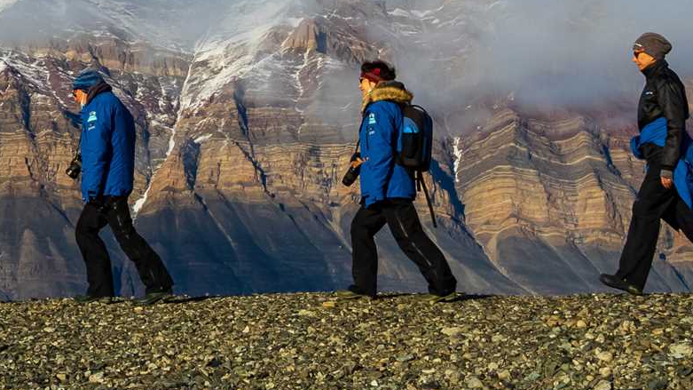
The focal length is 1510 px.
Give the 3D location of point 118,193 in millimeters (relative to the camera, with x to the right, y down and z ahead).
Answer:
(-3405, -23, 22470)

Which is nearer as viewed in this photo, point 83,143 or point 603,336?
point 603,336

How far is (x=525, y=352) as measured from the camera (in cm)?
1781

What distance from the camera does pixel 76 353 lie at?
62.2ft

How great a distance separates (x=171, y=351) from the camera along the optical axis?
18.9 metres

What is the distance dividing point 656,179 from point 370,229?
4004mm

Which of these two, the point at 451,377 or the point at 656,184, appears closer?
the point at 451,377

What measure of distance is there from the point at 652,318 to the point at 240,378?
5073 millimetres

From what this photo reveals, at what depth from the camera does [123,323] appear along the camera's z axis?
20.6 m

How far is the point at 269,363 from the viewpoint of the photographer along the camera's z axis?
59.4 feet

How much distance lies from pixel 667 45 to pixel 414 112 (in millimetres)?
3502

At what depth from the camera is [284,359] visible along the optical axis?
59.9 ft

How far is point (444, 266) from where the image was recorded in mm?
20391

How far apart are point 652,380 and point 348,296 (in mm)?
5885

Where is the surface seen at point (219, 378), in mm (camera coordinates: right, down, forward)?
(-1485, 2124, 17754)

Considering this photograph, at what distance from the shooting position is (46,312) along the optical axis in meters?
21.8

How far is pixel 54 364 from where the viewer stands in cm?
1844

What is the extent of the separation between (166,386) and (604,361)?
4.96 meters

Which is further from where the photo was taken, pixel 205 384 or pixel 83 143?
pixel 83 143

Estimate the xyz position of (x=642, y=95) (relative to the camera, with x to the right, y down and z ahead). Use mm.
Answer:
(4137, -1398, 21346)

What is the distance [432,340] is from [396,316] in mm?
1489
